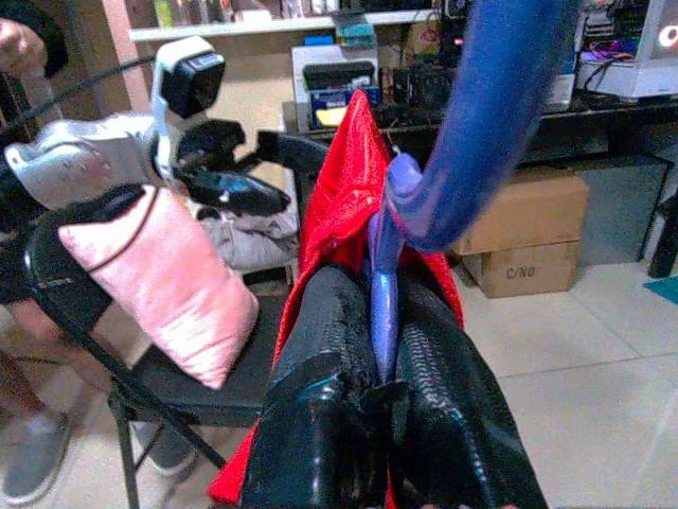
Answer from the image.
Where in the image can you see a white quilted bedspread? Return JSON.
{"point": null}
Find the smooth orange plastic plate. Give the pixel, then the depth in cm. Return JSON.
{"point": null, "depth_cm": null}
Give the pixel coordinates of the blue hook. Return JSON.
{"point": [498, 116]}
